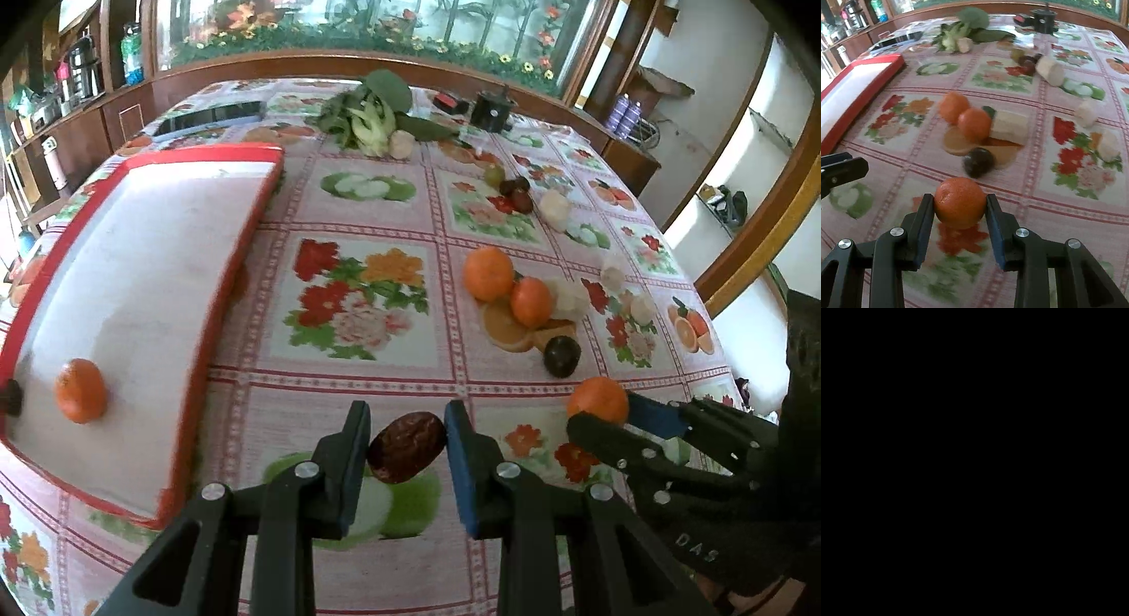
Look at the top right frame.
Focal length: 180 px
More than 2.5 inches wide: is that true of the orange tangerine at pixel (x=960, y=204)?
nope
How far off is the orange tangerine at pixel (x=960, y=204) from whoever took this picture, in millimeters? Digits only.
102
